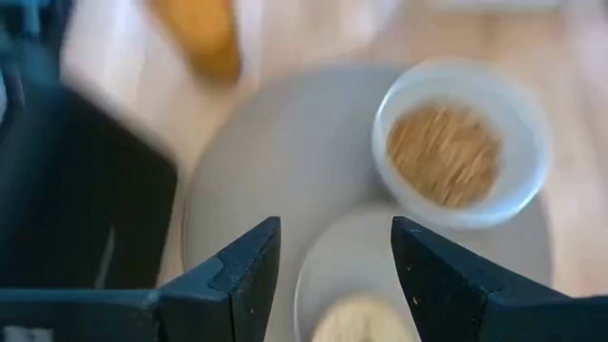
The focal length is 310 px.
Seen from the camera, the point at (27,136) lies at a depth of 0.153 meters.
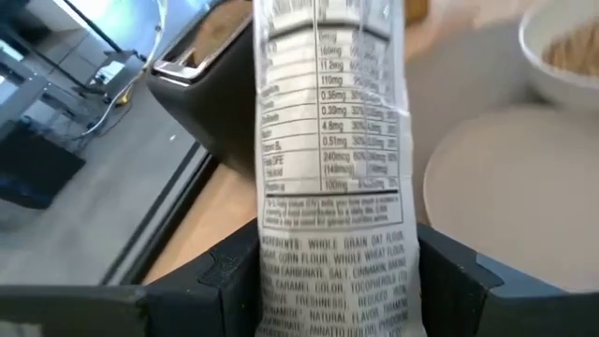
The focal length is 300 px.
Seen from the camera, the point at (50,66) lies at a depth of 2.513 meters.
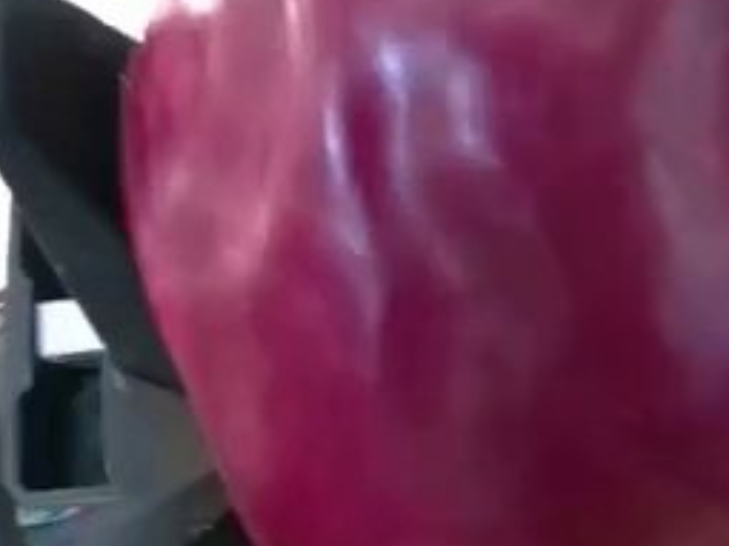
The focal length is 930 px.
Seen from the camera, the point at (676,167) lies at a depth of 0.059 meters.
